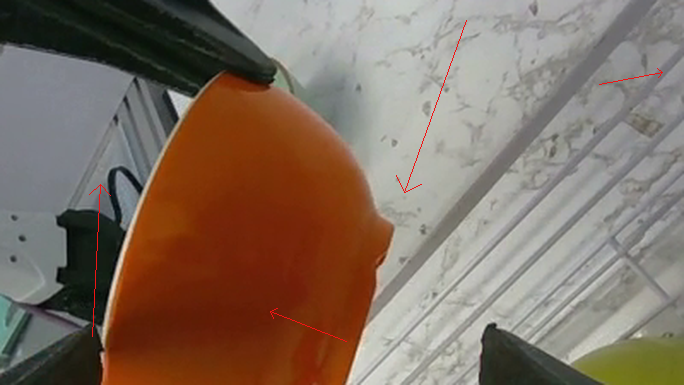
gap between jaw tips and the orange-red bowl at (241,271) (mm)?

21 mm.

